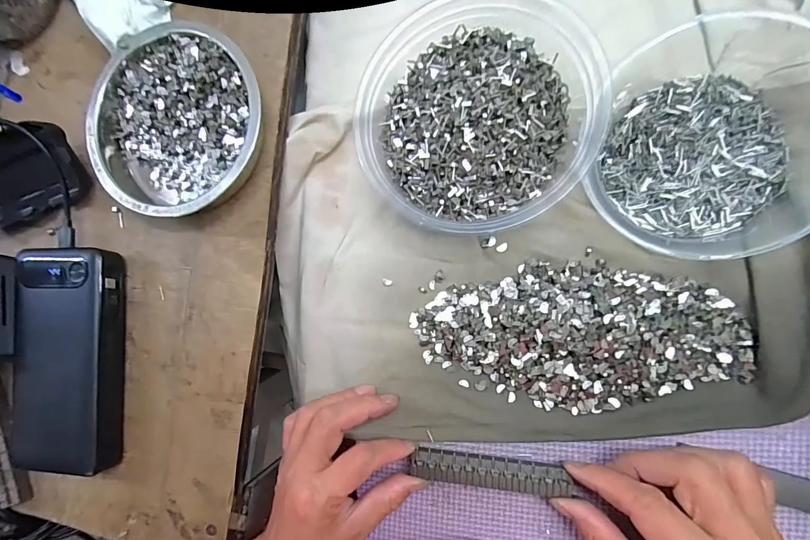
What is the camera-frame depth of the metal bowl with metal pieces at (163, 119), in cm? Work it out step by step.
Edge pixels: (173, 21), (173, 218)
True size across the line of sight ≈ 13.1 cm
Size in the image = 218 - 21 = 197 px
Focal length ≈ 390 px
Distance = focal length · true size / size in the image = 390 · 13.1 / 197 = 25.9 cm
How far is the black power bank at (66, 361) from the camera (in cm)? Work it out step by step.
Edge pixels: (73, 248), (65, 474)
True size across the line of sight ≈ 15.8 cm
Size in the image = √((73 - 65)² + (474 - 248)²) = 226 px
Distance = focal length · true size / size in the image = 390 · 15.8 / 226 = 27.3 cm
